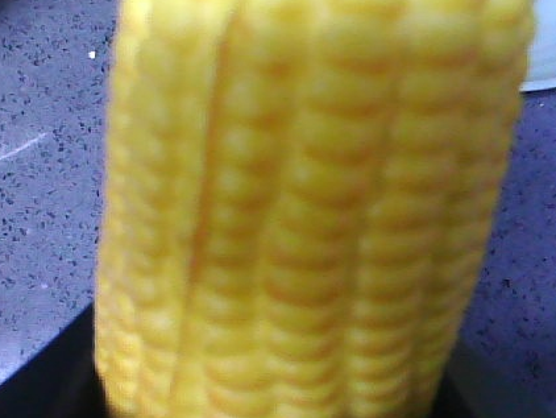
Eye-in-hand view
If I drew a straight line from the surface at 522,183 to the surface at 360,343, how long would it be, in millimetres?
186
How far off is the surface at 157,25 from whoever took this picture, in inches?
2.5
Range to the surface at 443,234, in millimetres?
75
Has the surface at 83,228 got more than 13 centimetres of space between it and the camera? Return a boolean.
true
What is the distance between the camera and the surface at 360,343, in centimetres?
7.8
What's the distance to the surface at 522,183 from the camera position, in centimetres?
24.4
